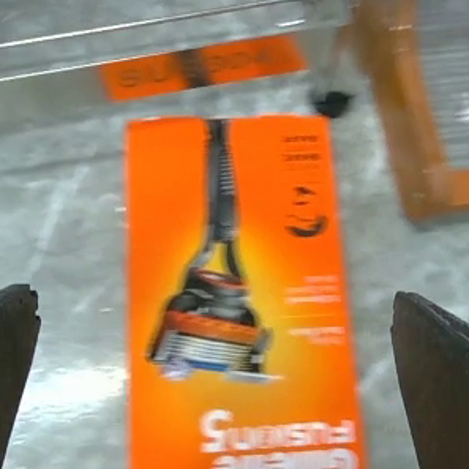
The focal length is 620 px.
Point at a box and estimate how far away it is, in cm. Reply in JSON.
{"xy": [245, 427], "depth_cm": 26.3}
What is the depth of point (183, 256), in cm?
28.3
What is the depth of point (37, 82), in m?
0.27
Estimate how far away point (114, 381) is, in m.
0.29
